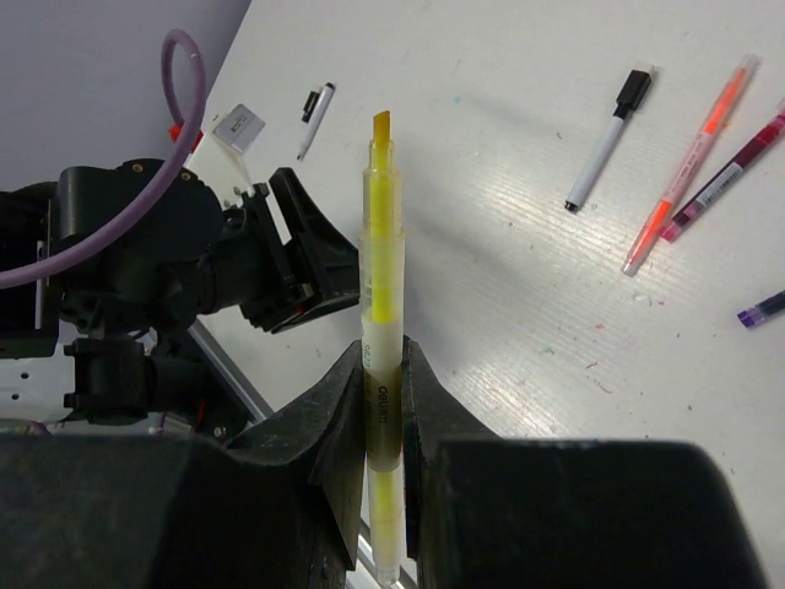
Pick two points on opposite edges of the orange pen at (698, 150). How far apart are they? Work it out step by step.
Actual size ≈ 15.5 cm
Endpoints: (627, 273), (752, 57)
Apparent size = √((752 − 627)² + (273 − 57)²) = 250 px
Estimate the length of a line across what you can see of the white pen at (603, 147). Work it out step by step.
Actual size ≈ 11.4 cm
Endpoints: (570, 211), (647, 65)
Apparent size = √((647 − 570)² + (211 − 65)²) = 165 px
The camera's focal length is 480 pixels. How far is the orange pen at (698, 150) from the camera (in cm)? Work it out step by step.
Distance = focal length × actual size / apparent size = 480 × 15.5 / 250 = 29.8 cm
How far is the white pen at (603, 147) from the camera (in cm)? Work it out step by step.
Distance = focal length × actual size / apparent size = 480 × 11.4 / 165 = 33.2 cm
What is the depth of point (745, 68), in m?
0.304
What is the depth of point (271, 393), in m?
0.506
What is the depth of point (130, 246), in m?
0.212
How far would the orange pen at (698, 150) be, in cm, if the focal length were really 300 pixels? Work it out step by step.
Distance = focal length × actual size / apparent size = 300 × 15.5 / 250 = 18.6 cm
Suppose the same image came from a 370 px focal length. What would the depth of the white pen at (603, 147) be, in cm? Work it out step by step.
Distance = focal length × actual size / apparent size = 370 × 11.4 / 165 = 25.6 cm
